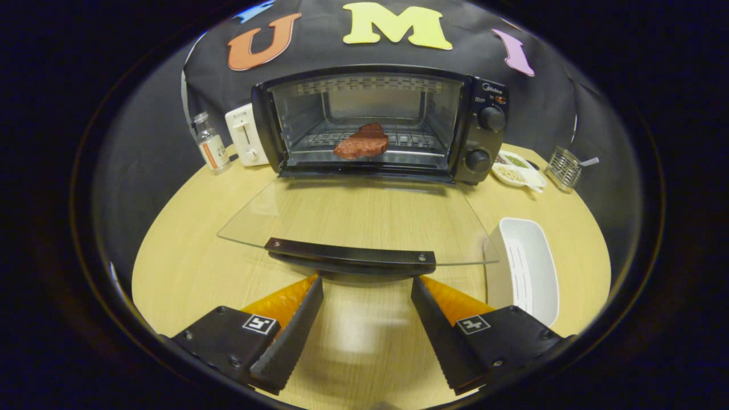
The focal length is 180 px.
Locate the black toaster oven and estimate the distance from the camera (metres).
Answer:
[484,131], 0.183 metres

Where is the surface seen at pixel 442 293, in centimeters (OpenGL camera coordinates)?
(5.1, -6.9, -10.8)

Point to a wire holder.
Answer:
(564,166)

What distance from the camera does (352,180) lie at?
0.953ft

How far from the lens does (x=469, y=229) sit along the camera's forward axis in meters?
0.202

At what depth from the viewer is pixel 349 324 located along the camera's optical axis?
12.2 cm

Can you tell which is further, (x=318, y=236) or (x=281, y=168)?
(x=281, y=168)

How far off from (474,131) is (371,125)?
16.9cm

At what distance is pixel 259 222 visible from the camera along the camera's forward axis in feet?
0.717

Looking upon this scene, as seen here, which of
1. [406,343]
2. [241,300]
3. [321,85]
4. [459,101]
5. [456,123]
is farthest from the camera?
[321,85]

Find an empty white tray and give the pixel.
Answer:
(526,267)

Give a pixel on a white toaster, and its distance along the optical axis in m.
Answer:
(246, 135), 0.273 m

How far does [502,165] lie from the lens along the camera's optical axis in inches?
11.88

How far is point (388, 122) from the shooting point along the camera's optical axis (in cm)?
37.6

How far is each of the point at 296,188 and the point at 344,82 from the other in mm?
217

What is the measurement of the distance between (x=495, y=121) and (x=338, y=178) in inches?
9.78

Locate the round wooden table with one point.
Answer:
[194,240]

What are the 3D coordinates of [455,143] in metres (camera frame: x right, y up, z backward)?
(0.116, 0.101, -0.214)

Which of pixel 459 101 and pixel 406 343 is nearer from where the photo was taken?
pixel 406 343

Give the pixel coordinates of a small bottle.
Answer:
(211, 143)

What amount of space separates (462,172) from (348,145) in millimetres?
169

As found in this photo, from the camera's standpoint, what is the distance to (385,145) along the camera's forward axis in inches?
9.41

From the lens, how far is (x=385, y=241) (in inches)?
7.62
